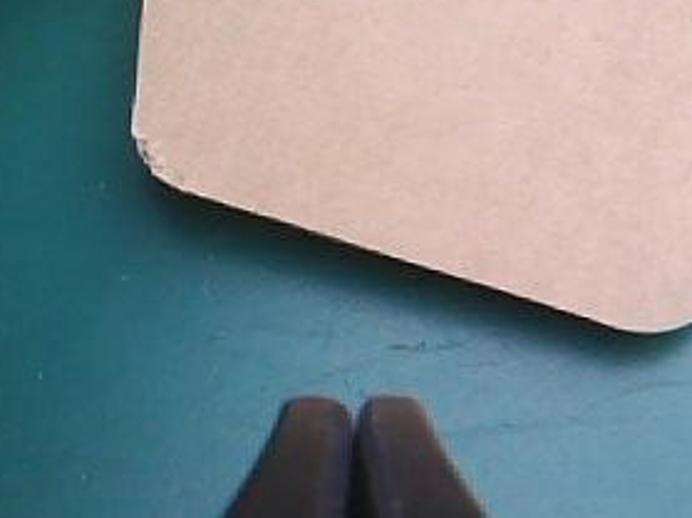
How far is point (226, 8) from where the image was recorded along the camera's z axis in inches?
9.85

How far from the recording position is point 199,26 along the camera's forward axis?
250 mm

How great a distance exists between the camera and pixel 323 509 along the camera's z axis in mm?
96

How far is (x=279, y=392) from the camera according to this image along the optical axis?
0.24 meters

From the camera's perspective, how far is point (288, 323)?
0.796ft

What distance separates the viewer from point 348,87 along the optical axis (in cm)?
24.2

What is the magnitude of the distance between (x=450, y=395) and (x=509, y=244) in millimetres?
31

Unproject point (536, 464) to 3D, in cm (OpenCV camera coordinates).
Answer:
(3.5, 3.7, 22.7)

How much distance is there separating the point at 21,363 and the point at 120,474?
0.101ft

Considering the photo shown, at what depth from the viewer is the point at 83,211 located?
10.03 inches

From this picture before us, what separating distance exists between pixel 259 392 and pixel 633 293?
0.241ft

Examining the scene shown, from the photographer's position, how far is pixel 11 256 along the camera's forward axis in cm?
25.3

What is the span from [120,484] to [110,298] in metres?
0.04

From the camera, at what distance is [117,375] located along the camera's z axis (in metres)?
0.24

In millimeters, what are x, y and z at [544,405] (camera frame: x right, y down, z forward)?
(37, 27, 231)

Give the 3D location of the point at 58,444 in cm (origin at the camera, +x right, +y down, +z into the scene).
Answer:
(-5.5, 3.6, 24.0)
